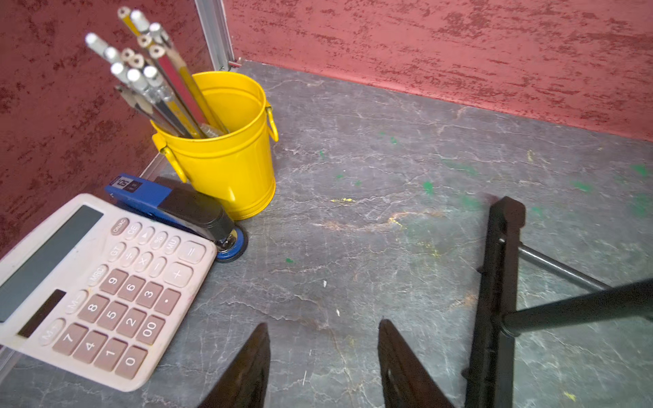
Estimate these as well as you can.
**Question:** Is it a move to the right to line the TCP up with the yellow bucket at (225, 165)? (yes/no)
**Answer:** no

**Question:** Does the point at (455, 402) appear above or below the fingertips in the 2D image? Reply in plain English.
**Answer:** In the 2D image, the point at (455, 402) is below the fingertips.

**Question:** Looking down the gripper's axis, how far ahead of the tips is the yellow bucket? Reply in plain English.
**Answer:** The approach-axis offset between the TCP and the yellow bucket is 133 millimeters.

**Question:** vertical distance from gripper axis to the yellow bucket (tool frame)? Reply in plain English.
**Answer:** Aligning the fingers with the yellow bucket, as seen in the wrist camera, takes a vertical move of 24 millimeters up.

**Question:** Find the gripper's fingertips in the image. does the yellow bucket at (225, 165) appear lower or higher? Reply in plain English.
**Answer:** The yellow bucket at (225, 165) is higher in the image.

